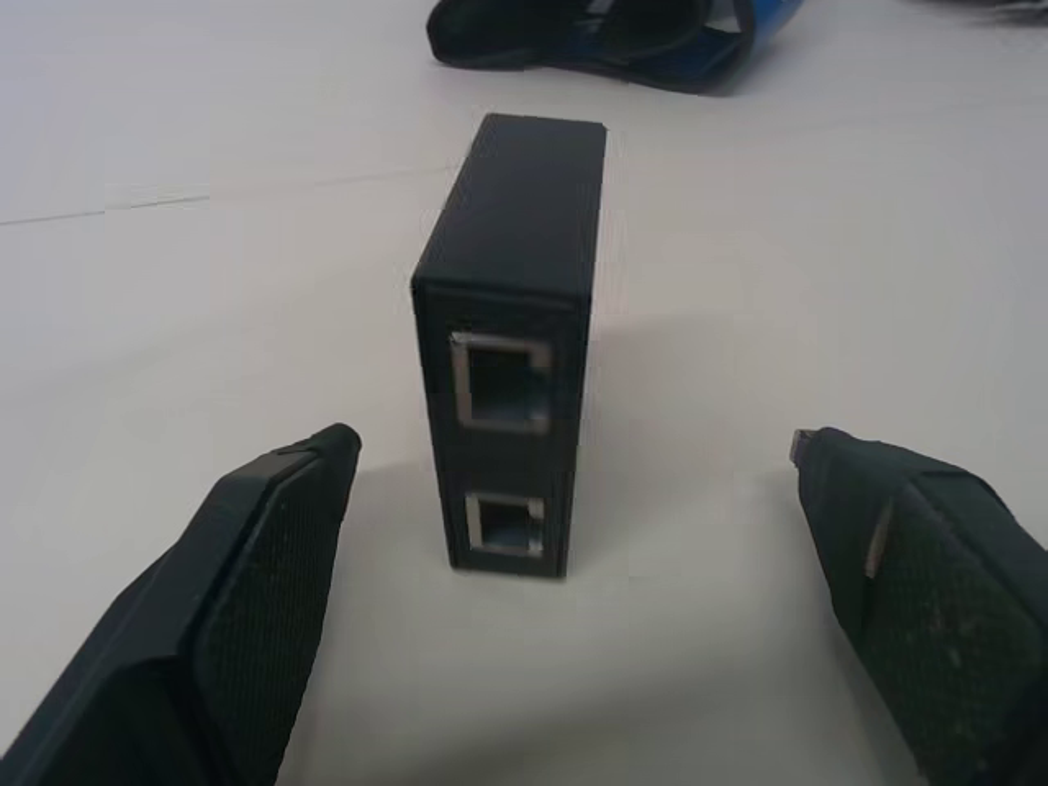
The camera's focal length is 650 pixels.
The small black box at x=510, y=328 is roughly 20mm across.
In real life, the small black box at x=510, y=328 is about 70mm long.
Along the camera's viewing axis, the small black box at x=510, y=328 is 71mm out.
